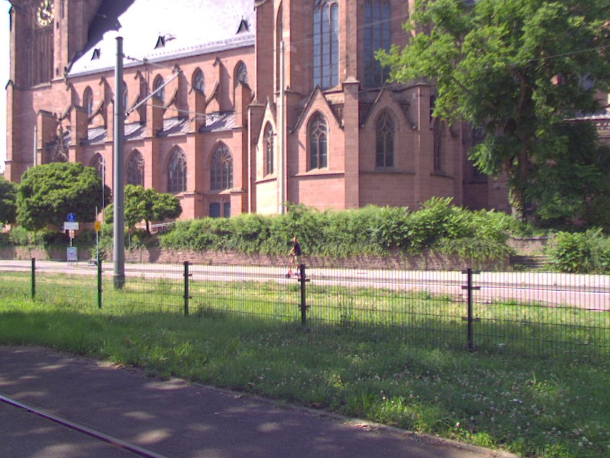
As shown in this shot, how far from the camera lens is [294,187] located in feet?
142

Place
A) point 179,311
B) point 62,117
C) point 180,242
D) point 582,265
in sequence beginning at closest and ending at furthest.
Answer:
point 179,311
point 582,265
point 180,242
point 62,117

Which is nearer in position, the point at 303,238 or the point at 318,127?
the point at 303,238

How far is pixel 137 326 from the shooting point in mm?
10406

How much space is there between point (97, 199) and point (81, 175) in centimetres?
295

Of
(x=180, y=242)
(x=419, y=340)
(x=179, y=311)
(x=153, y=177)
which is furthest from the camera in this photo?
(x=153, y=177)

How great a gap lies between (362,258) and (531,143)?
11850 millimetres

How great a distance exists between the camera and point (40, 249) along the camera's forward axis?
5092 cm

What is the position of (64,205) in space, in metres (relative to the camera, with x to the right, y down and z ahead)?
(-18.72, -1.81, 46.72)

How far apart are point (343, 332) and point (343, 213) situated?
25731 mm

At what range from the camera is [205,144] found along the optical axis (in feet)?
192

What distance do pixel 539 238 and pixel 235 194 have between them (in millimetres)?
28699

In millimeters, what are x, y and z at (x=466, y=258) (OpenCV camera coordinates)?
(7570, 1410, 30999)

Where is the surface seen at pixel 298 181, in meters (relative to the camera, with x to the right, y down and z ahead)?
(-0.52, -3.19, 43.14)

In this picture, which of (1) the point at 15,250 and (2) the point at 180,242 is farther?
(1) the point at 15,250

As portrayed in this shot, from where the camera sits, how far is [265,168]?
46.3 metres

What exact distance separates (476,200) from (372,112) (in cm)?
1240

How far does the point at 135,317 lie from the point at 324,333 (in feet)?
13.9

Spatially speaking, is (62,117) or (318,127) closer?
(318,127)

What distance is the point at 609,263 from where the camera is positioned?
28.8 meters

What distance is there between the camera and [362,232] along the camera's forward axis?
33901 millimetres

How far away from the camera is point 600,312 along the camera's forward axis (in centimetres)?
1440

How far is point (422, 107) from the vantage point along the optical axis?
140 ft
